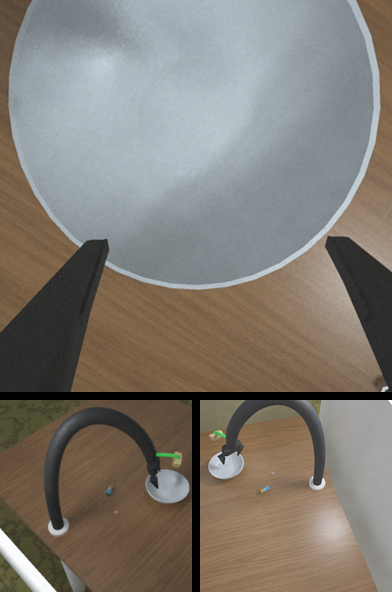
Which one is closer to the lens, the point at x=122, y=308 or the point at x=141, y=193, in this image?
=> The point at x=141, y=193
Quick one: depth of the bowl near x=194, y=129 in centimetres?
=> Approx. 22.1 cm
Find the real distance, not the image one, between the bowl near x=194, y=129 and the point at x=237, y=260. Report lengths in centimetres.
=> Approx. 9.2 cm
